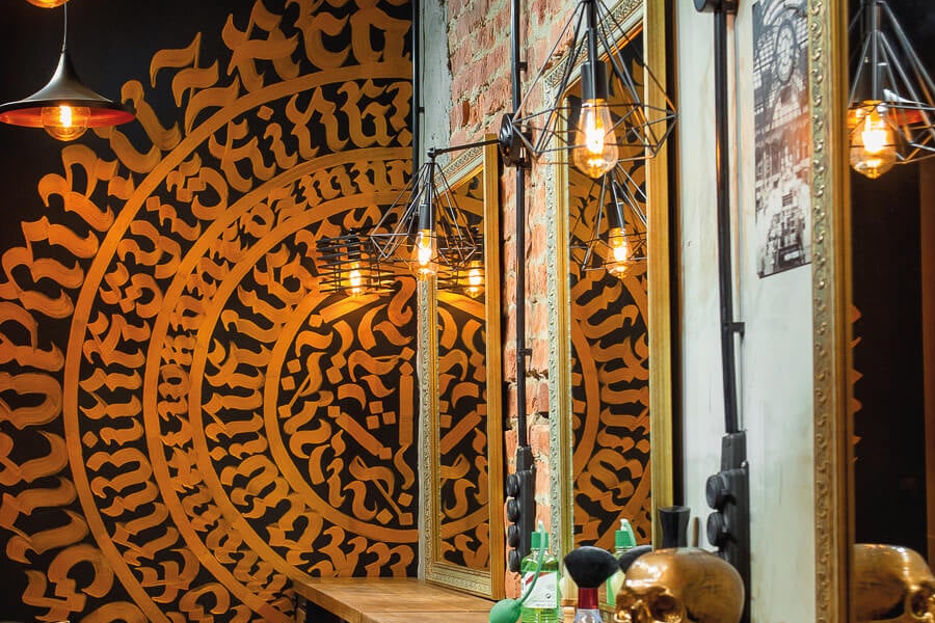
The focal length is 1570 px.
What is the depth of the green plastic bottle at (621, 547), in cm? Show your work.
Edge pixels: (628, 518), (608, 608)
True span ≈ 18.8 cm
Span in the image = √((628 - 608)² + (608 - 518)²) = 92 px
Depth = focal length · true span / span in the image = 1570 · 18.8 / 92 = 320.8 cm
